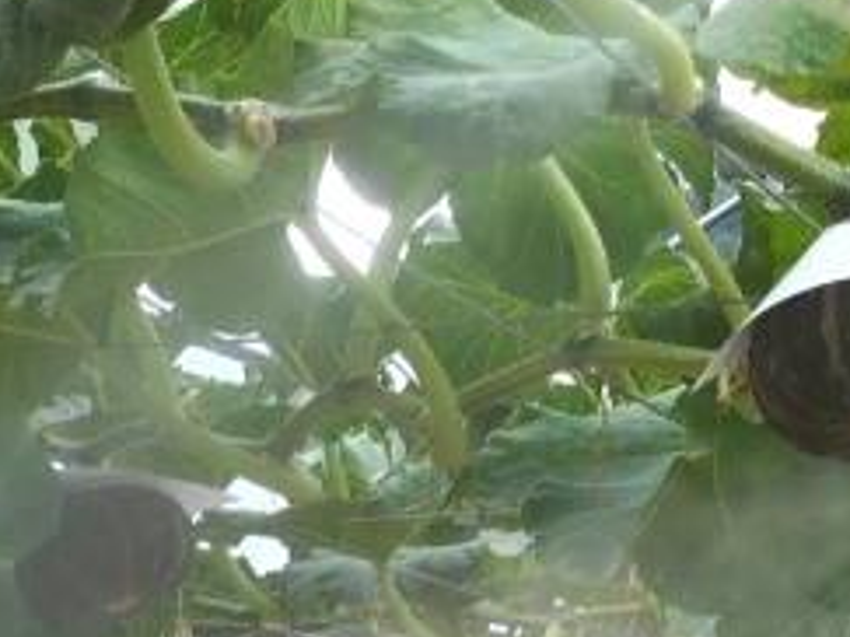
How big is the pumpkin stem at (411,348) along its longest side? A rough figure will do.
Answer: About 0.2 m.
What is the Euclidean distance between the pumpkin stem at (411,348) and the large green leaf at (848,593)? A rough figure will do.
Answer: About 0.3 m.
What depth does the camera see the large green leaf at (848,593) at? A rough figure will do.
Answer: About 2.1 m.
